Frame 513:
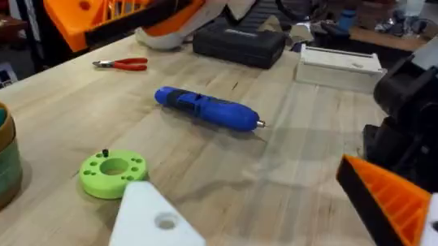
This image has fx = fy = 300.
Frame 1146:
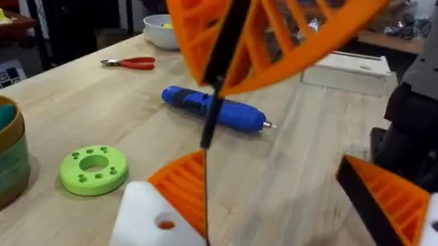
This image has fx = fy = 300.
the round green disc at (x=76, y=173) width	8.8 cm
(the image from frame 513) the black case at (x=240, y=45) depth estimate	77.0 cm
